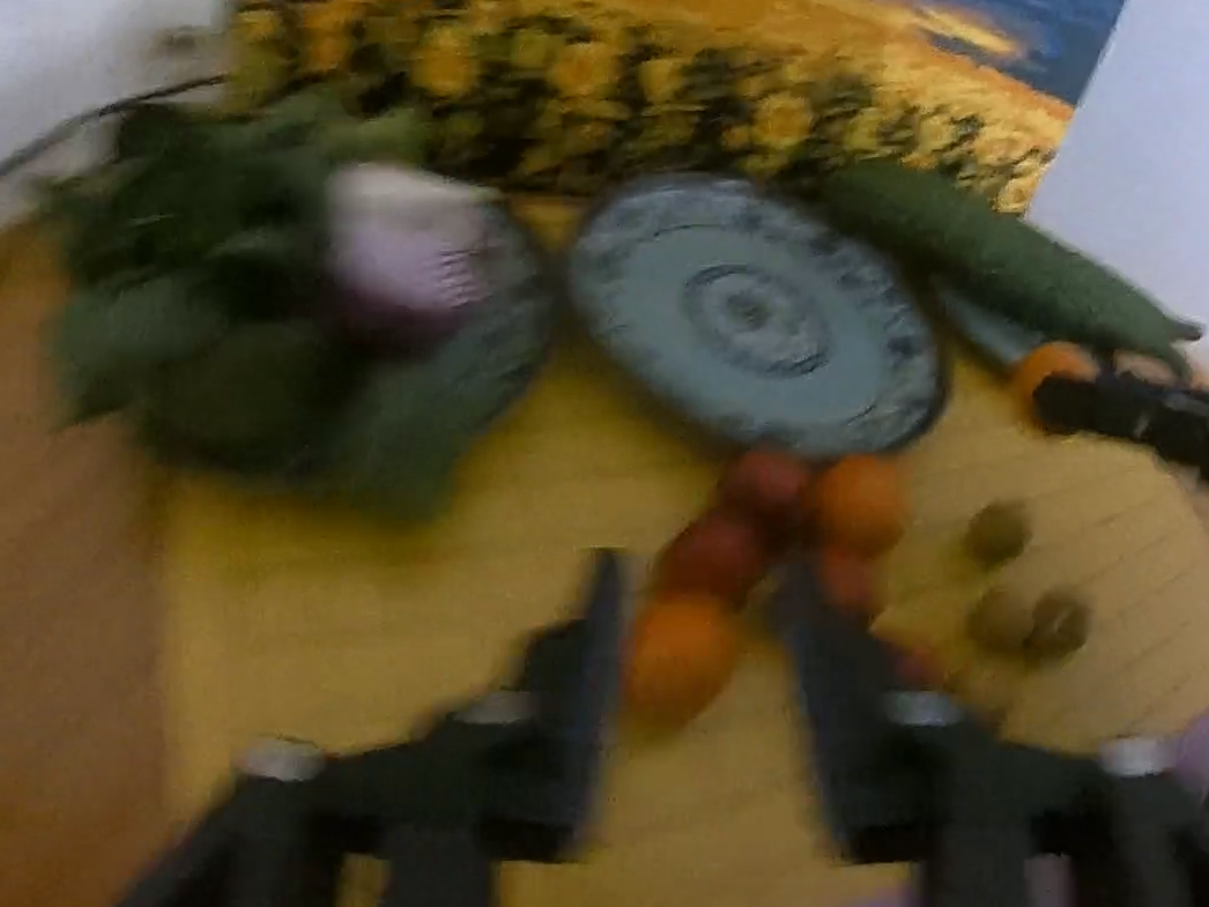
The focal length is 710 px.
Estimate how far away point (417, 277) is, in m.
0.188
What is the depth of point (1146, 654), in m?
0.251
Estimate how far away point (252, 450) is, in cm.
16.1
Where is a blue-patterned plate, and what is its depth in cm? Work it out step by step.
Pixel: (776, 329)
Opposite edges: (586, 222), (932, 421)
Apparent size = sqrt((932 - 586)**2 + (421 - 222)**2) = 399 px
True size ~ 16.8 cm
Depth = focal length * true size / apparent size = 710 * 16.8 / 399 = 29.9 cm
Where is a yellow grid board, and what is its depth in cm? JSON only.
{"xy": [320, 626], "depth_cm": 16.4}
